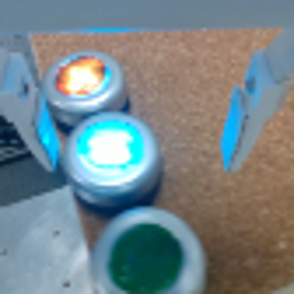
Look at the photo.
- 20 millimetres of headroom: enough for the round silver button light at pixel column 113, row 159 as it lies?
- no
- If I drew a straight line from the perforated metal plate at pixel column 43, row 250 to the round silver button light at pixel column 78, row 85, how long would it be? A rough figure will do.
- 509 millimetres
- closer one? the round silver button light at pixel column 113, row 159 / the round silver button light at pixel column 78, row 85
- the round silver button light at pixel column 113, row 159
